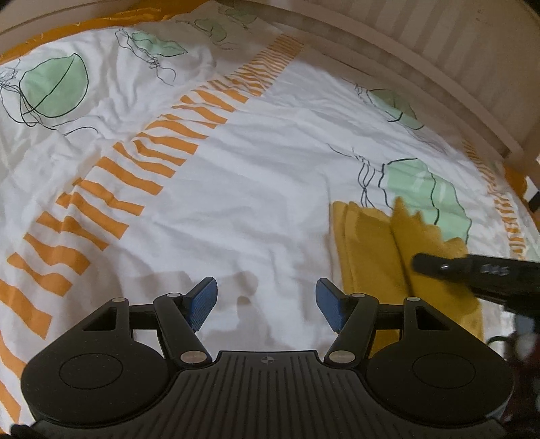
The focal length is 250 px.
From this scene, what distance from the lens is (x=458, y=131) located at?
0.75 metres

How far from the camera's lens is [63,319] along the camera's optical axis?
99 mm

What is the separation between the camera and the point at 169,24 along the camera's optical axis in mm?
438

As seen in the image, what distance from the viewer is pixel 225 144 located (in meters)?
0.29

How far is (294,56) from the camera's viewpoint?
0.63m

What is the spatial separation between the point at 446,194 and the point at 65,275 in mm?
560

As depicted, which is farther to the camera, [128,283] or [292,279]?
[292,279]

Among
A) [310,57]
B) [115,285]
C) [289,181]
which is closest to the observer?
[115,285]

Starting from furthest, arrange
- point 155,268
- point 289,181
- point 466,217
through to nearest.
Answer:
point 466,217, point 289,181, point 155,268

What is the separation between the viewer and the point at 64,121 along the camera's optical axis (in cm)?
20.7

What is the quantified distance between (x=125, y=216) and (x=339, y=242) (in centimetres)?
19.9

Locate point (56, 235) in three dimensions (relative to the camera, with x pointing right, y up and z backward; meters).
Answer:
(-0.169, -0.008, -0.149)

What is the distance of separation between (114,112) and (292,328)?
33.7cm

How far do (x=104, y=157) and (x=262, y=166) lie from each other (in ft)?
0.58

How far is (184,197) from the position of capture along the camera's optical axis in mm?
222

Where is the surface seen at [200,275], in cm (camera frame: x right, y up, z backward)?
(-4.9, -3.6, -17.9)

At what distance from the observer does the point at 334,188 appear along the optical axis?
11.79 inches

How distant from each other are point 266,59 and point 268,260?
1.905ft

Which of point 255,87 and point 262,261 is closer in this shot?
point 262,261

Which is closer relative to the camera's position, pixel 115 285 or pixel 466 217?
pixel 115 285

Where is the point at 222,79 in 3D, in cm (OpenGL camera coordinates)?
(-8.2, 27.0, -39.9)

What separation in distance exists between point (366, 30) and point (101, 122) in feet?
3.22

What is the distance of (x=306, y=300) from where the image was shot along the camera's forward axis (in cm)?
19.4
